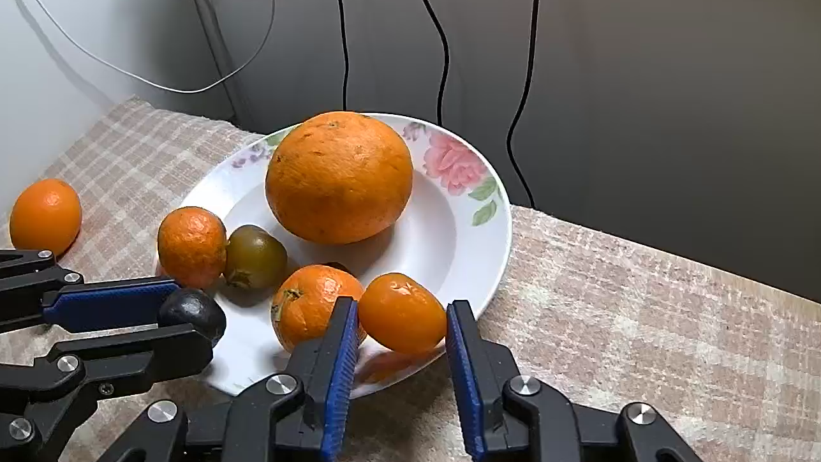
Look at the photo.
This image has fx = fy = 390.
Which piece, left or right, would the dark fruit located at (195, 307) land in if the picture were sliced top to bottom at a point between the dark fruit located at (195, 307) and the small orange located at (397, 310)? Left.
If the dark fruit located at (195, 307) and the small orange located at (397, 310) were swept rightward together in the camera's view, which of the dark fruit located at (195, 307) or the small orange located at (397, 310) would be at the back, liable to be bumped from behind? The dark fruit.
